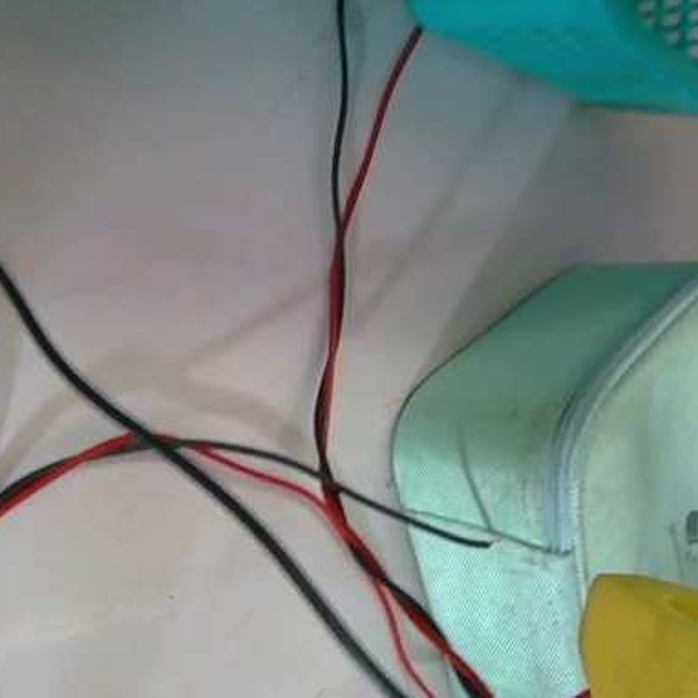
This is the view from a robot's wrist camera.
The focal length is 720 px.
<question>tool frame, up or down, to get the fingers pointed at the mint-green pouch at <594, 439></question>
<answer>down</answer>
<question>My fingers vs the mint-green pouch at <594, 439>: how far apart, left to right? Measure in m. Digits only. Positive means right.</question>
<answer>0.123</answer>
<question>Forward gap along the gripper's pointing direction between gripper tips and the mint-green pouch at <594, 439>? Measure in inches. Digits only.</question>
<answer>6.5</answer>
